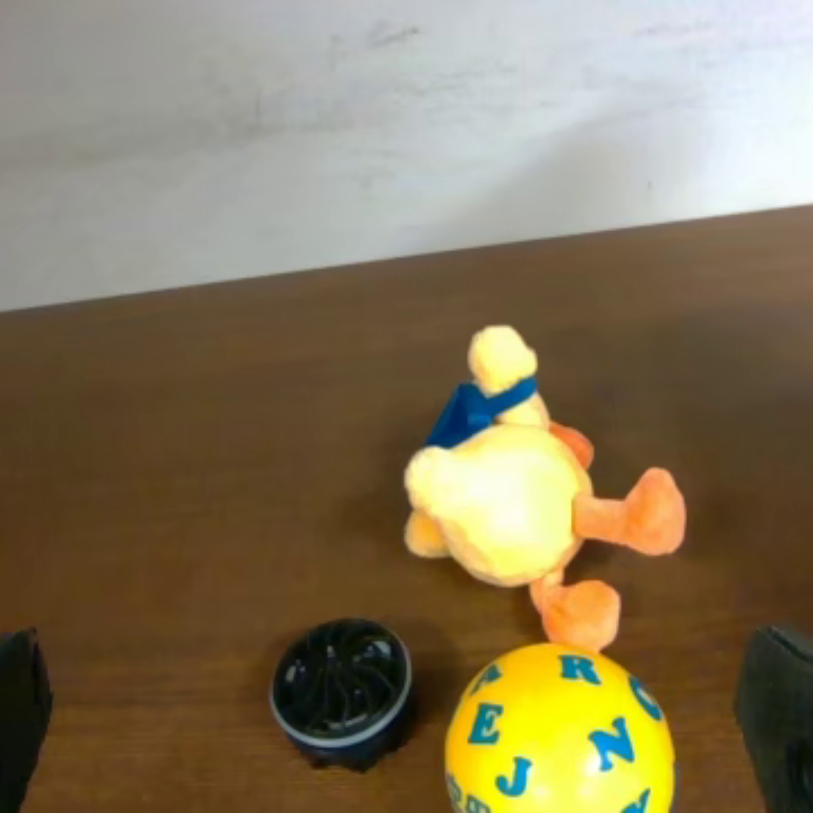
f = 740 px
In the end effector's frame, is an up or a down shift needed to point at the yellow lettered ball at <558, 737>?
The gripper should go down.
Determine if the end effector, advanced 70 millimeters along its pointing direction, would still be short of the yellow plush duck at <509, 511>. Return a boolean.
True
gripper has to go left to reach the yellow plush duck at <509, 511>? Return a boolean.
False
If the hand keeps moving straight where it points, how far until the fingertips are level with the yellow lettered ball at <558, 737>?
0.074 meters in the pointing direction.
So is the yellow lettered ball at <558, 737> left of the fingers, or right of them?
Looks like right.
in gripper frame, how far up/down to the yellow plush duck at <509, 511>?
It's 0.089 meters down in the gripper's frame.
